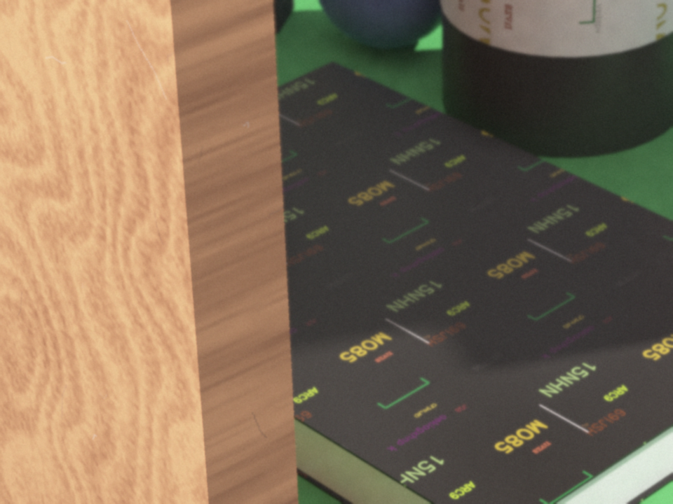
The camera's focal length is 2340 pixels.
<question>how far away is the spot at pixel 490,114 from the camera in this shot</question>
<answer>81.9 cm</answer>
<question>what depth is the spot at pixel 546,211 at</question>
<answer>74.7 cm</answer>
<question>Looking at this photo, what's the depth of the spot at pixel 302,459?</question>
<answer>66.7 cm</answer>
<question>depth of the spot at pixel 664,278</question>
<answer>71.2 cm</answer>
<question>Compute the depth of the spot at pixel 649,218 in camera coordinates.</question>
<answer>74.2 cm</answer>
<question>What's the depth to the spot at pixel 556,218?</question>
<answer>74.3 cm</answer>
